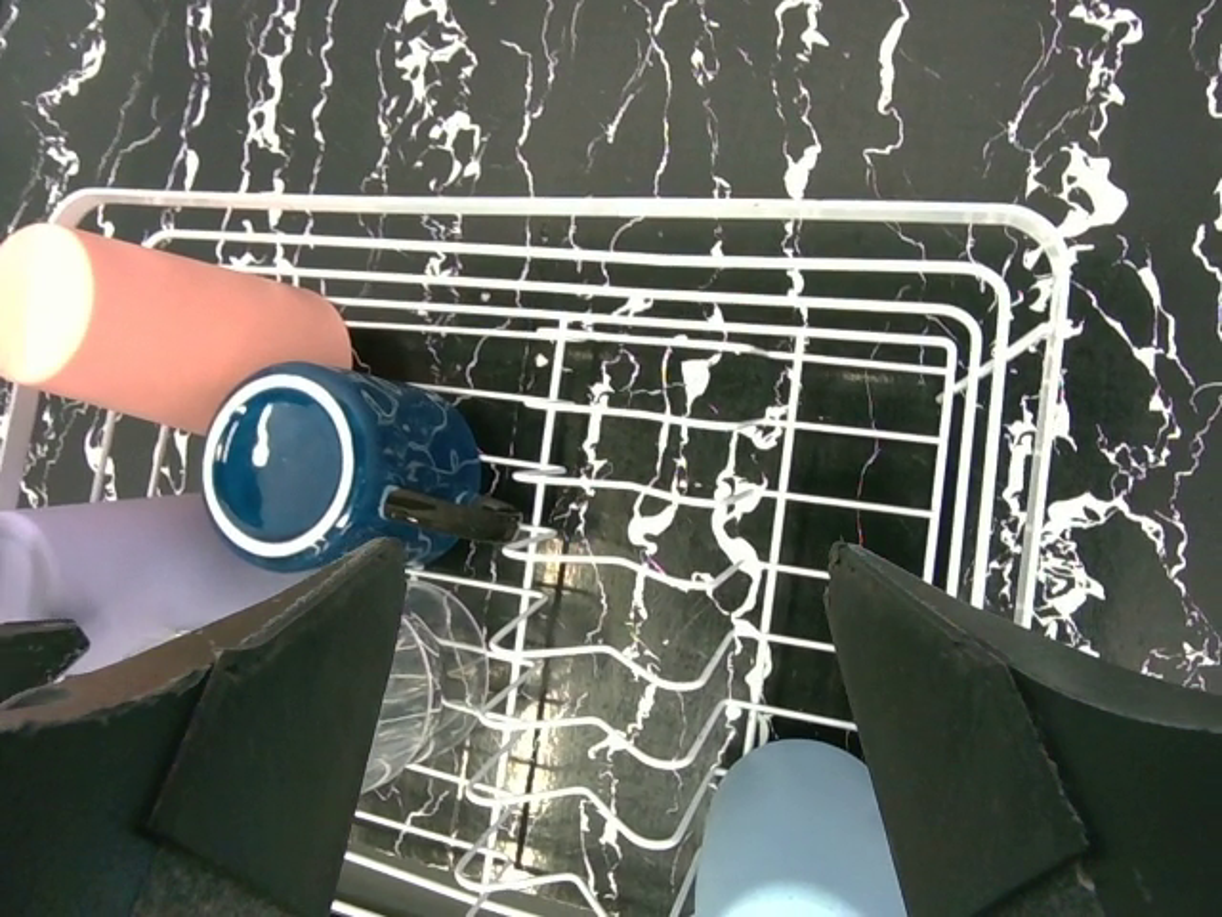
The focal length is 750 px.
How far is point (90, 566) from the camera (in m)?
0.27
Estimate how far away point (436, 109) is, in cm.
41.6
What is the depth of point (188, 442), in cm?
43.6
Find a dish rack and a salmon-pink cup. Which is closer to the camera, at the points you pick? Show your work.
Dish rack: at (711, 390), depth ~ 35.6 cm
Salmon-pink cup: at (121, 325), depth ~ 27.1 cm
Comparison: 27.1 < 35.6
Closer to the camera: salmon-pink cup
